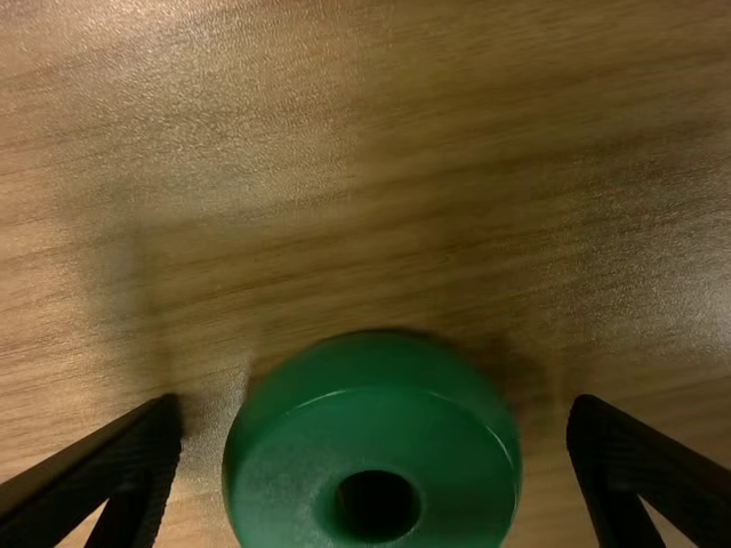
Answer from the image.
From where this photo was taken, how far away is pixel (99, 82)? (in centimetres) 7.0cm
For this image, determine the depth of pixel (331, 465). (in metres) 0.069m
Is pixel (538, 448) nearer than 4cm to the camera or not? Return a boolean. false
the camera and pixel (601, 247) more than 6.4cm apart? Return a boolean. true
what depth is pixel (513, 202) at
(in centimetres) 8.0cm
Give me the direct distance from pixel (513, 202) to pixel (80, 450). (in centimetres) 8.1cm
